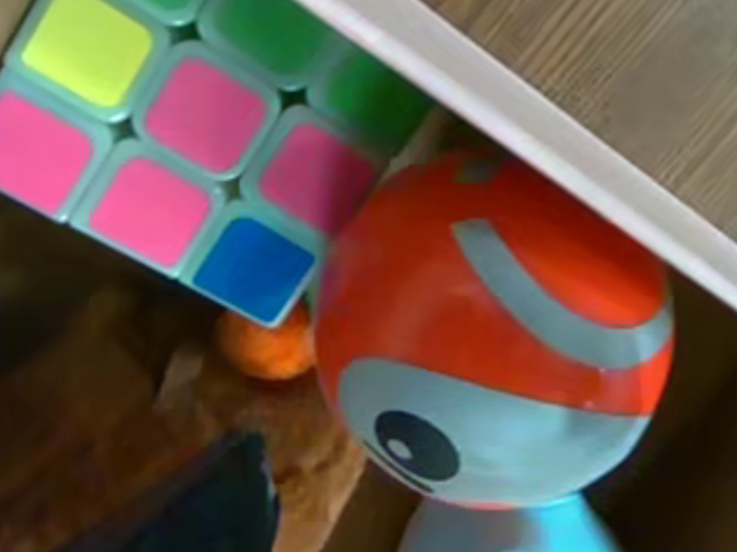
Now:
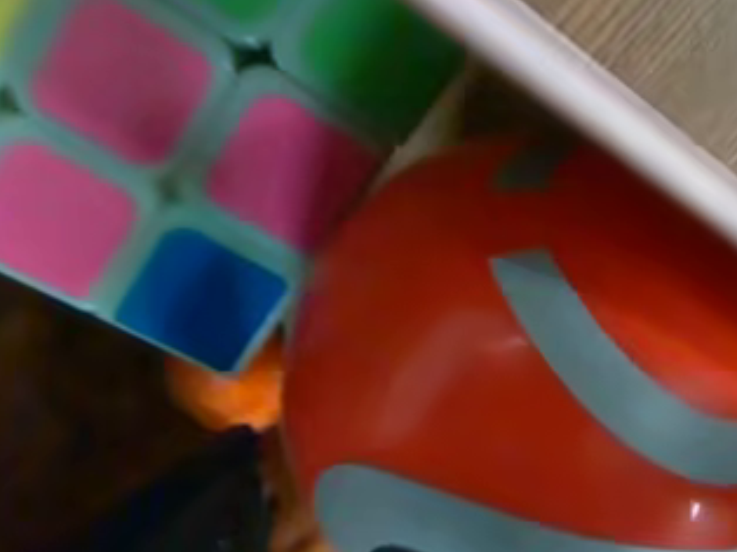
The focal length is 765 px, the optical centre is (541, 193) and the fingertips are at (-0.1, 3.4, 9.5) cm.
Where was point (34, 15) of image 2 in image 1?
[150, 72]
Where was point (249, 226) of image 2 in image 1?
[290, 217]
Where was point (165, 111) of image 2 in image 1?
[233, 136]
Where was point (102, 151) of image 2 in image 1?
[190, 164]
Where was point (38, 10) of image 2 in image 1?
[153, 68]
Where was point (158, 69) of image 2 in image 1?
[229, 107]
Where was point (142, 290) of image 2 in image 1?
[213, 261]
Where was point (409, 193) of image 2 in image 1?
[400, 187]
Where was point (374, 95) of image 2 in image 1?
[375, 123]
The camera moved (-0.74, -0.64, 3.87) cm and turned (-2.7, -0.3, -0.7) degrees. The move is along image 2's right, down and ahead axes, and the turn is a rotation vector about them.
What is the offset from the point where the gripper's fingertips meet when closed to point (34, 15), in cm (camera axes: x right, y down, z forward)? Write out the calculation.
Same point in image 1: (150, 72)
Lens distortion: small
Corrected for the turn = (150, 72) rotated by (2.7, 0.3, 0.7) degrees = (153, 30)
Shift in x = 153 − 34 = 119 px
Pixels from centre = 153 − 541 = -388 px
Depth = (focal length × move right − pixels from centre × move ahead) / shift = (765 × (-0.74) − (-388) × 3.87) / 119 = (-566.1 − (-1501.56)) / 119 = 935.46 / 119 = 7.9 cm
Right of the camera = (x − centre x) × depth / focal length = (34 − 541) × 7.9 / 765 = -5.2 cm
Down from the camera = (y − centre y) × depth / focal length = (15 − 193) × 7.9 / 765 = -1.8 cm
From the fingertips = (right, down, depth) − fingertips = (-5.2, -1.8, 7.9) − (-0.1, 3.4, 9.5) = (-5.1, -5.2, -1.6) cm
If I closed now, would that point be between the fingertips? no
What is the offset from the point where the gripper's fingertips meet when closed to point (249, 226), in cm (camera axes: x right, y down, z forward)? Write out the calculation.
Same point in image 1: (290, 217)
Lens distortion: small
Corrected for the turn = (290, 217) rotated by (2.7, 0.3, 0.7) degrees = (294, 178)
Shift in y = 178 − 226 = -48 px
Pixels from centre = 178 − 193 = -15 px
Depth = (focal length × move down − pixels from centre × move ahead) / shift = (765 × (-0.64) − (-15) × 3.87) / (-48) = (-489.6 − (-58.05)) / (-48) = -431.55 / (-48) = 9.0 cm
Right of the camera = (x − centre x) × depth / focal length = (249 − 541) × 9.0 / 765 = -3.4 cm
Down from the camera = (y − centre y) × depth / focal length = (226 − 193) × 9.0 / 765 = 0.4 cm
From the fingertips = (right, down, depth) − fingertips = (-3.4, 0.4, 9.0) − (-0.1, 3.4, 9.5) = (-3.3, -3.0, -0.5) cm
If I closed now, would that point be between the fingertips? no
